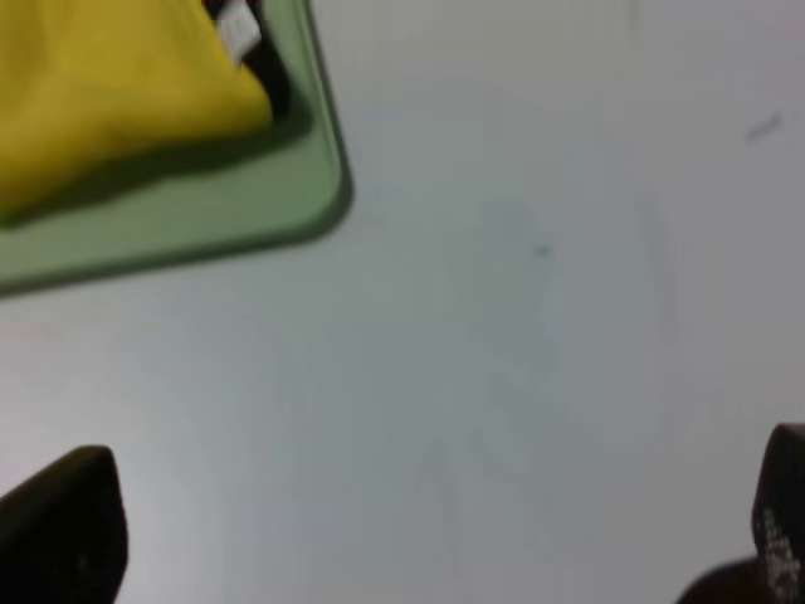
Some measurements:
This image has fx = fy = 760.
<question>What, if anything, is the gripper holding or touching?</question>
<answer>The gripper does not appear to be holding or touching anything.</answer>
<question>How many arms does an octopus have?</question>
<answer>An octopus has eight arms.</answer>
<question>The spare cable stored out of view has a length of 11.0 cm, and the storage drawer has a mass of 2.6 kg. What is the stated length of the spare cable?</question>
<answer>The stated length of the spare cable is 11.0 cm.</answer>
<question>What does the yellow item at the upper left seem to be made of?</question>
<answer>Fabric or another soft, flexible material</answer>
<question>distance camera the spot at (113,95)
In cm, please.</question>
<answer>38.7</answer>
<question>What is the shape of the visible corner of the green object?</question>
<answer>The visible corner of the green object is rounded.</answer>
